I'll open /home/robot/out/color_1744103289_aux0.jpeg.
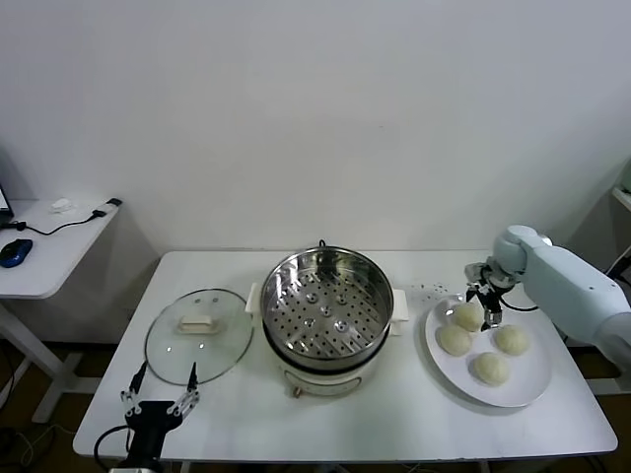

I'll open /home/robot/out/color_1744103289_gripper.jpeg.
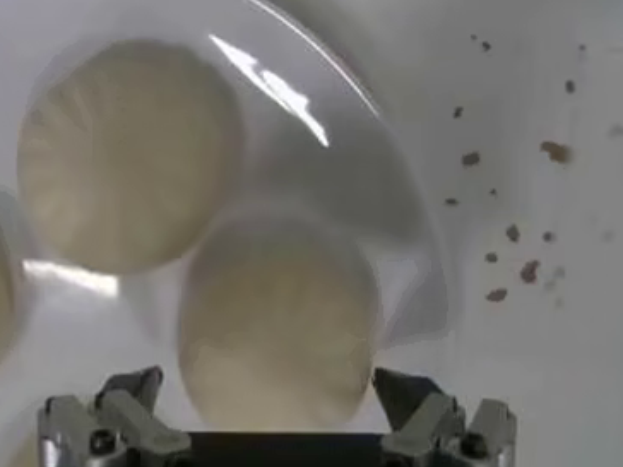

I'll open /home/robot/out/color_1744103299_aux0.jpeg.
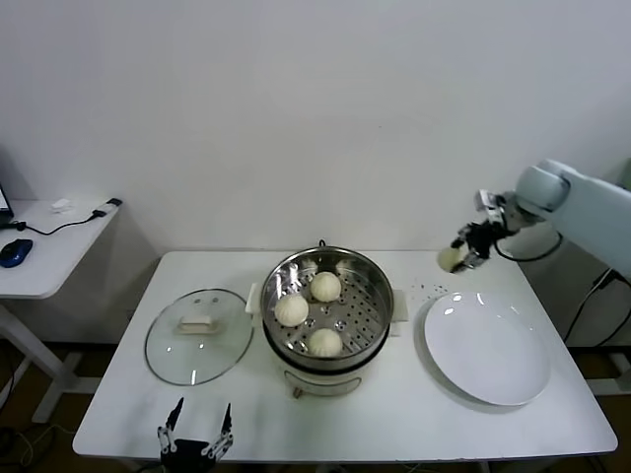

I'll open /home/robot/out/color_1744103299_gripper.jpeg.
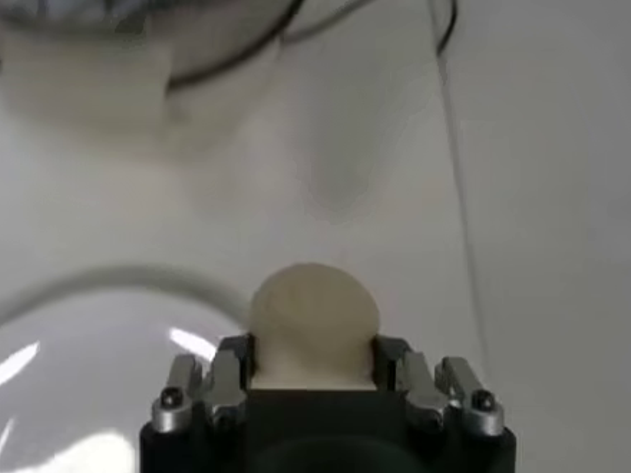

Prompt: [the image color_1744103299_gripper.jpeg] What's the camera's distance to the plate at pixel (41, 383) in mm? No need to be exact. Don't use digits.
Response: Three hundred sixty-eight millimetres

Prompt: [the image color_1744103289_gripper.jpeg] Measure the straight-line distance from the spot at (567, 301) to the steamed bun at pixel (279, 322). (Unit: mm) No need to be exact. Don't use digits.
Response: One hundred forty millimetres

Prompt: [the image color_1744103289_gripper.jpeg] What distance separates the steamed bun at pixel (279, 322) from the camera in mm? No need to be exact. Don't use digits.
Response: Two hundred thirty-seven millimetres

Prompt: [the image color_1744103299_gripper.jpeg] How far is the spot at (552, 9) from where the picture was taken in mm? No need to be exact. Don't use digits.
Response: Five hundred ninety-six millimetres

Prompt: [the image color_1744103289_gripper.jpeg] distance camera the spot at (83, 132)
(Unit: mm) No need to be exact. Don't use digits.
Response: One hundred ninety-seven millimetres

